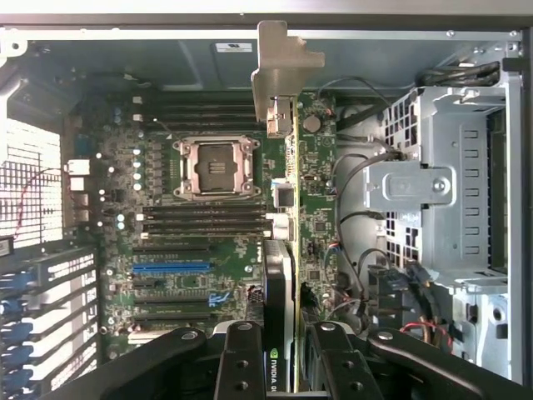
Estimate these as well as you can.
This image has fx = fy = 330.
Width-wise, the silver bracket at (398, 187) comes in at 48 millimeters.
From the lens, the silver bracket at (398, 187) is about 316 millimeters away.
